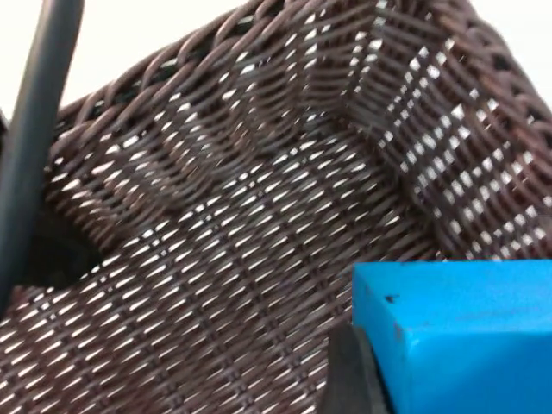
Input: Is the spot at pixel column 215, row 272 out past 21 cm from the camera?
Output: Yes
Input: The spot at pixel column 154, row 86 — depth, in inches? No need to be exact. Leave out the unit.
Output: 8
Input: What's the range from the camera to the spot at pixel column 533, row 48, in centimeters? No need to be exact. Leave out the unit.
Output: 37
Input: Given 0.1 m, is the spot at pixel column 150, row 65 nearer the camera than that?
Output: No
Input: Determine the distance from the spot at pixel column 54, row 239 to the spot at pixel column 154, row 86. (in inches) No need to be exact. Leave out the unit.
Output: 3
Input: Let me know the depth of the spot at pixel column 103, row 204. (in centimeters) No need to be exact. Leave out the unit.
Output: 23
